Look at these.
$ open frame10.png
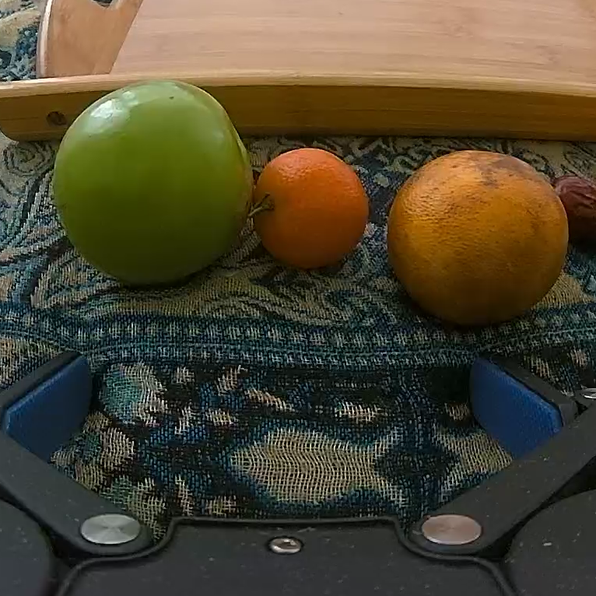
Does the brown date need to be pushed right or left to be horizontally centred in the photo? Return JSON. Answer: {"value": "left"}
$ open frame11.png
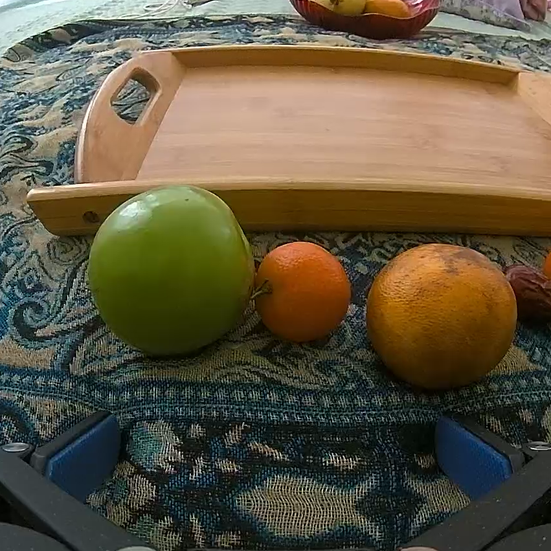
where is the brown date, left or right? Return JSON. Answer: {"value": "right"}
